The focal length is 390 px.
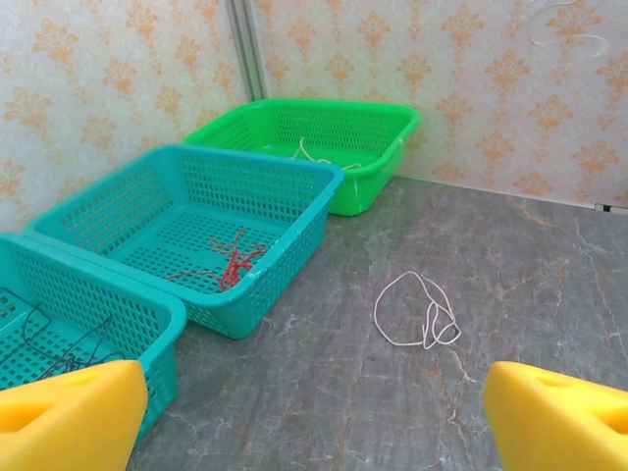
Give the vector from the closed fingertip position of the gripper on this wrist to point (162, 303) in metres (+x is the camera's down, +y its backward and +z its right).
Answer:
(0.024, -0.245, -0.130)

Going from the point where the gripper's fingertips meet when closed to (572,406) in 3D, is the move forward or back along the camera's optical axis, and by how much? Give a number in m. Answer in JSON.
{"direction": "back", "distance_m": 0.025}

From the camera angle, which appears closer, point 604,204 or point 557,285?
point 557,285

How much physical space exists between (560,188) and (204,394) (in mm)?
612

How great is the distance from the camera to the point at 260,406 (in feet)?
1.19

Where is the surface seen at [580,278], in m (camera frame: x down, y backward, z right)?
(0.048, -0.436, 0.309)

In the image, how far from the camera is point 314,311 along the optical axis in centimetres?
44.8

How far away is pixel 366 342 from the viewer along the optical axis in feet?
1.33

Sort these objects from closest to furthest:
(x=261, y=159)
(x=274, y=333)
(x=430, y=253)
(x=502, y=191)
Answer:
(x=274, y=333) < (x=430, y=253) < (x=261, y=159) < (x=502, y=191)

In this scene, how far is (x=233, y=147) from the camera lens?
0.77 meters

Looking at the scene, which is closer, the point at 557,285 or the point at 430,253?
the point at 557,285

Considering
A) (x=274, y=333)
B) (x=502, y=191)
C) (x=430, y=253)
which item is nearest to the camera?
(x=274, y=333)

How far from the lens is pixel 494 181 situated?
0.67m

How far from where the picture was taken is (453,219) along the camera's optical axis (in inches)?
21.78

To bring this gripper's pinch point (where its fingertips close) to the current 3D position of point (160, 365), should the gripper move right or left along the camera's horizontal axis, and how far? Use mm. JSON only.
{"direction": "left", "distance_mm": 127}

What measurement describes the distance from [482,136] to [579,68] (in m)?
0.16

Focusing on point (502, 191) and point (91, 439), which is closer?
point (91, 439)

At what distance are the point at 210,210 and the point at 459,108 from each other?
44.7 centimetres

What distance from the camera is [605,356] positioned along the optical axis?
0.36 meters

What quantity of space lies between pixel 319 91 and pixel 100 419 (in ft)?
2.49

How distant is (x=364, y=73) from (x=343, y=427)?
585 mm

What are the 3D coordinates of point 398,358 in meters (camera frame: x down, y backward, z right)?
(0.122, -0.384, 0.090)

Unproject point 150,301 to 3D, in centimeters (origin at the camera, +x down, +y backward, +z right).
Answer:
(5.9, -34.6, -14.3)

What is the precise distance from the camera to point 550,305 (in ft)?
1.35

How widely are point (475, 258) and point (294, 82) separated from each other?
50.7cm

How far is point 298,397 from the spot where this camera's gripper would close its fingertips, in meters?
0.29

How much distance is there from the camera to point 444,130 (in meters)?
0.67
